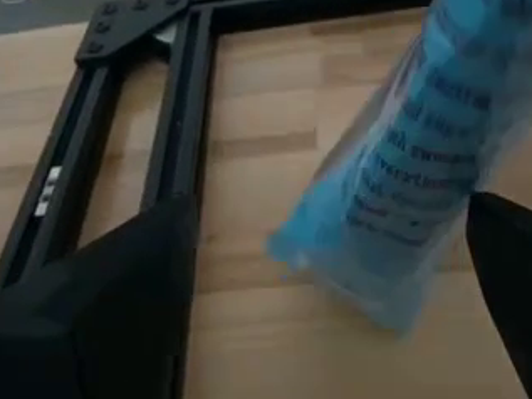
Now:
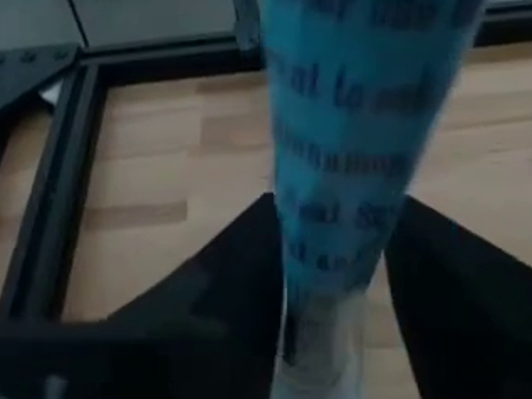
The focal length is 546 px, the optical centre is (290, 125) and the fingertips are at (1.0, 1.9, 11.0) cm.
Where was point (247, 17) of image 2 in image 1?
out of view
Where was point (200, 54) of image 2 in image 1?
out of view
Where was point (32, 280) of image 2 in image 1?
[170, 195]
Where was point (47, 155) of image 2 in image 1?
[170, 89]
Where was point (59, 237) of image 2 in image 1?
[192, 159]
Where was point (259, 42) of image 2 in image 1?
out of view
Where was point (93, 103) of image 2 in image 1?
[209, 43]
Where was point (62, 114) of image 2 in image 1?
[181, 53]
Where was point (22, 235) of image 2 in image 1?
[154, 158]
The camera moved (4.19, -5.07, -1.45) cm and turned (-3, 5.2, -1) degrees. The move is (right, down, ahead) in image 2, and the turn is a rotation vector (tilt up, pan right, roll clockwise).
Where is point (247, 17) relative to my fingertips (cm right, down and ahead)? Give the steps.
In image 1: out of view, so can't triangulate
Depth by eye ≈ 33.9 cm
Right of the camera = (x − centre x) × depth / focal length = (247 − 290) × 33.9 / 546 = -2.7 cm
Down from the camera = (y − centre y) × depth / focal length = (17 − 125) × 33.9 / 546 = -6.7 cm
Offset = (right, down, depth) − fingertips = (-2.7, -6.7, 33.9) − (1.0, 1.9, 11.0) = (-3.7, -8.6, 22.9) cm
Between the fingers? no
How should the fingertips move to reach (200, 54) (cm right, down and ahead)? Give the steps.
In image 1: out of view, so can't triangulate
Depth by eye ≈ 33.8 cm
Right of the camera = (x − centre x) × depth / focal length = (200 − 290) × 33.8 / 546 = -5.6 cm
Down from the camera = (y − centre y) × depth / focal length = (54 − 125) × 33.8 / 546 = -4.4 cm
Offset = (right, down, depth) − fingertips = (-5.6, -4.4, 33.8) − (1.0, 1.9, 11.0) = (-6.6, -6.3, 22.8) cm
Between the fingers? no
